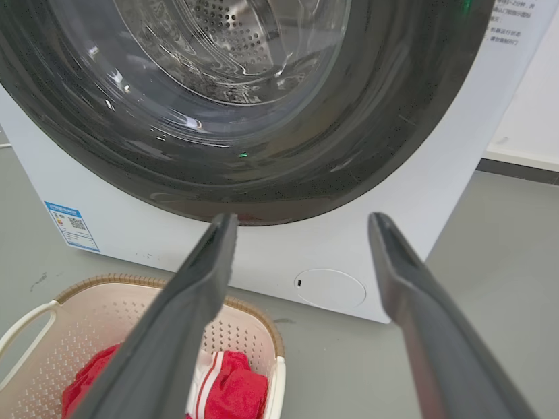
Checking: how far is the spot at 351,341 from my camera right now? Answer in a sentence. That's 54.8 centimeters.
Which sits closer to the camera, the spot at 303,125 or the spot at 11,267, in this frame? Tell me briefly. The spot at 303,125, by the look of it.
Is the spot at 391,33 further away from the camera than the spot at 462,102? no
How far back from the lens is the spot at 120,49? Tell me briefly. Approximately 37.1 centimeters.
